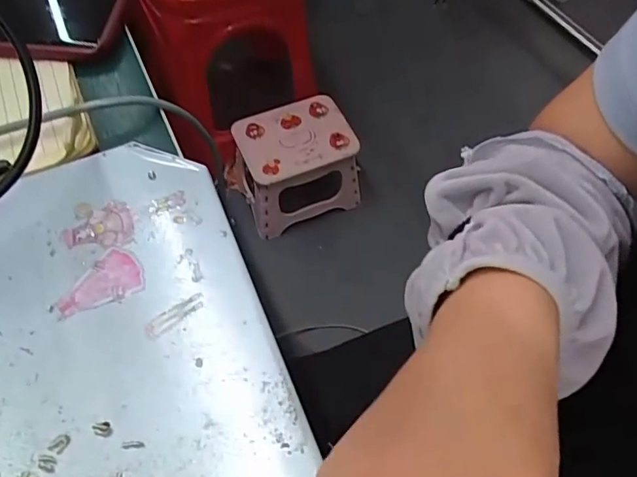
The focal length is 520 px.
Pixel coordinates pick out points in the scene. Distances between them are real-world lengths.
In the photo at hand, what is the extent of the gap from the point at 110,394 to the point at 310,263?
1004 mm

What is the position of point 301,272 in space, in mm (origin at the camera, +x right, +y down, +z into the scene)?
(-40, 80, 1241)

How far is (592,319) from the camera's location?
0.206 metres

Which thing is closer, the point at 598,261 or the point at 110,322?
the point at 598,261

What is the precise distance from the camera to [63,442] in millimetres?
227

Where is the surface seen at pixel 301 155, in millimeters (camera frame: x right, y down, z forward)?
(-33, -162, 1024)

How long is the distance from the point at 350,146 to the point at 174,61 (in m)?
0.370

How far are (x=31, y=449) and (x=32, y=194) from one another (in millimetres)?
138

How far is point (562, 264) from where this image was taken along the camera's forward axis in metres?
0.205

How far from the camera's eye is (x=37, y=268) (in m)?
0.272

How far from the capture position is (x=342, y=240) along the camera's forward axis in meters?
1.252

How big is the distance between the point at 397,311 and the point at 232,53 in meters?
0.795

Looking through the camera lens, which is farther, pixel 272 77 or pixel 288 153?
pixel 272 77

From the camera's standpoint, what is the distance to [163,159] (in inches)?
12.05

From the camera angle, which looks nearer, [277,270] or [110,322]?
[110,322]

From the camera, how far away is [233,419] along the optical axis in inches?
9.13

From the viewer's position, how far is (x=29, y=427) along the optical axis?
0.759ft

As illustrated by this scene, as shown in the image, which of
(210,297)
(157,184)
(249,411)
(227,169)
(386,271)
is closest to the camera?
(249,411)

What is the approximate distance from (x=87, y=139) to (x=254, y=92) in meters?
1.033

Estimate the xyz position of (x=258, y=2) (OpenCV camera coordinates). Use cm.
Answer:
(-10.1, -39.9, 88.2)

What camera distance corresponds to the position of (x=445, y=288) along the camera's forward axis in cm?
21.1

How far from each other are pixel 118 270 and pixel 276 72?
3.296ft

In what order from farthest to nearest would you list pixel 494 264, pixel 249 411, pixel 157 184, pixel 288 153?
1. pixel 288 153
2. pixel 157 184
3. pixel 249 411
4. pixel 494 264
